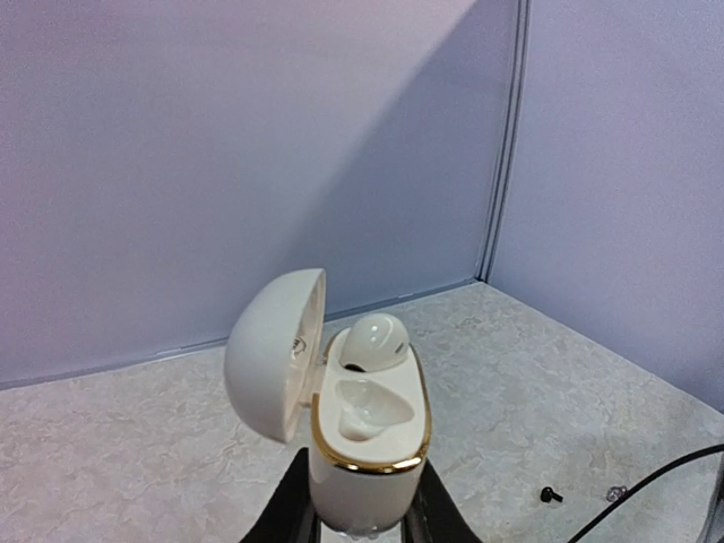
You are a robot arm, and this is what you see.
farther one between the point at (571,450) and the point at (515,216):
point at (515,216)
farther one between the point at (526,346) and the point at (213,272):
point at (526,346)
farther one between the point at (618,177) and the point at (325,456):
point at (618,177)
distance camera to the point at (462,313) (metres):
0.80
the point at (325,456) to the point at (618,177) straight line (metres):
0.87
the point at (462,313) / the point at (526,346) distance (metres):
0.16
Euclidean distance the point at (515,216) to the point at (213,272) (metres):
0.74
